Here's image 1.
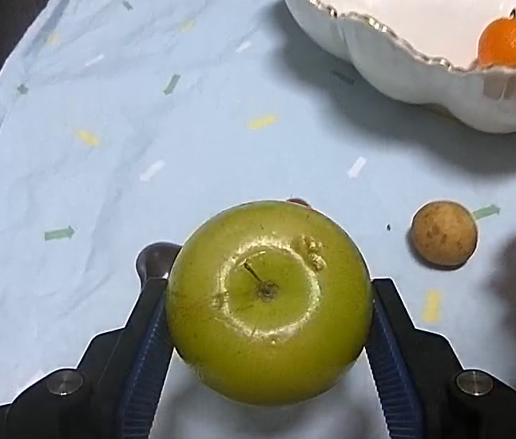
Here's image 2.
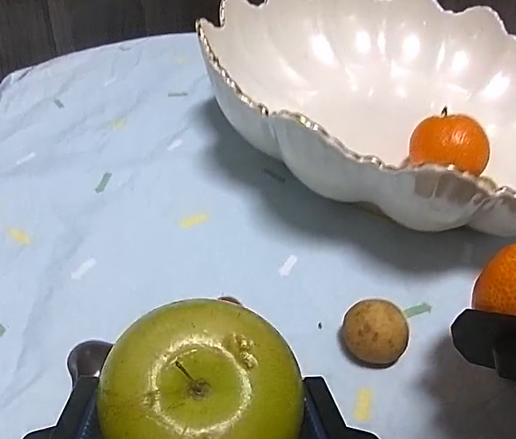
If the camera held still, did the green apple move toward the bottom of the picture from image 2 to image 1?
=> no
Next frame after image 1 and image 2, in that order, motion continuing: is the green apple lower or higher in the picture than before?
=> lower
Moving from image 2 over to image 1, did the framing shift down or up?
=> down
